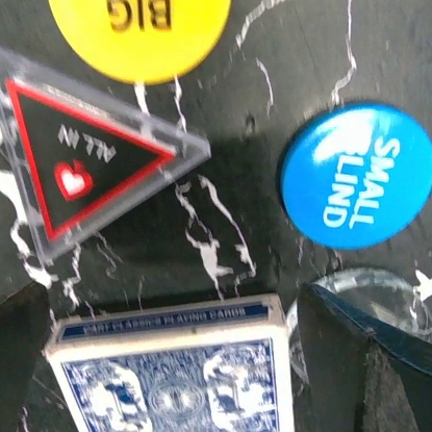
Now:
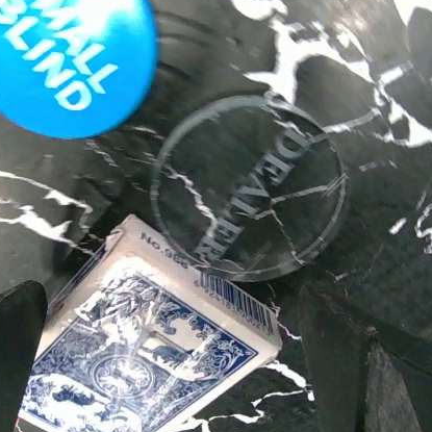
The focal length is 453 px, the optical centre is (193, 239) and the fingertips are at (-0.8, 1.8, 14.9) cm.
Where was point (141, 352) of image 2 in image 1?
[209, 391]
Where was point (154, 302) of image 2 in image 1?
[258, 368]
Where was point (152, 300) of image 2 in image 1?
[259, 366]
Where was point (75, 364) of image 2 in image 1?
[155, 374]
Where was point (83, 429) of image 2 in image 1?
[99, 418]
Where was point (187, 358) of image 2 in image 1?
[234, 412]
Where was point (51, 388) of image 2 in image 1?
[113, 378]
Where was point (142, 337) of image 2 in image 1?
[222, 383]
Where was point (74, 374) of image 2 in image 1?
[144, 379]
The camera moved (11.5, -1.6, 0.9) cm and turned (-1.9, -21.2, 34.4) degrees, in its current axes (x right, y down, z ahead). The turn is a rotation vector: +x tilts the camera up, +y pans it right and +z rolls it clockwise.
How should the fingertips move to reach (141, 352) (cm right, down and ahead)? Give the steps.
Match in image 1: (209, 391)
Lens distortion: small
Without the rotation = (209, 391) rotated by (1.9, 21.2, -34.4) degrees = (468, 300)
Disparity in x = 468 - 141 = 327 px
Pixels from centre = 468 - 193 = 275 px
Depth = (focal length * move right - pixels from centre * move ahead) / disparity = (453 * 11.5 - 275 * 0.9) / 327 = (5209.5 - 247.5) / 327 = 4962 / 327 = 15.2 cm
Right of the camera = (x - centre x) * depth / focal length = (141 - 193) * 15.2 / 453 = -1.7 cm
Down from the camera = (y - centre y) * depth / focal length = (352 - 239) * 15.2 / 453 = 3.8 cm
From the fingertips = (right, down, depth) - fingertips = (-1.7, 3.8, 15.2) - (-0.8, 1.8, 14.9) = (-0.9, 2.0, 0.3) cm
Is that point where the fingertips would close? maybe
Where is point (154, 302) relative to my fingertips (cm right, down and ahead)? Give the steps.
Match in image 1: (258, 368)
Lens distortion: small
Without the rotation = (258, 368) rotated by (1.9, 21.2, -34.4) degrees = (508, 250)
Disparity in x = 508 - 154 = 354 px
Pixels from centre = 508 - 193 = 315 px
Depth = (focal length * move right - pixels from centre * move ahead) / disparity = (453 * 11.5 - 315 * 0.9) / 354 = (5209.5 - 283.5) / 354 = 4926 / 354 = 13.9 cm
Right of the camera = (x - centre x) * depth / focal length = (154 - 193) * 13.9 / 453 = -1.2 cm
Down from the camera = (y - centre y) * depth / focal length = (302 - 239) * 13.9 / 453 = 1.9 cm
From the fingertips = (right, down, depth) - fingertips = (-1.2, 1.9, 13.9) - (-0.8, 1.8, 14.9) = (-0.4, 0.1, -1.0) cm
Is that point where the fingertips would close? yes
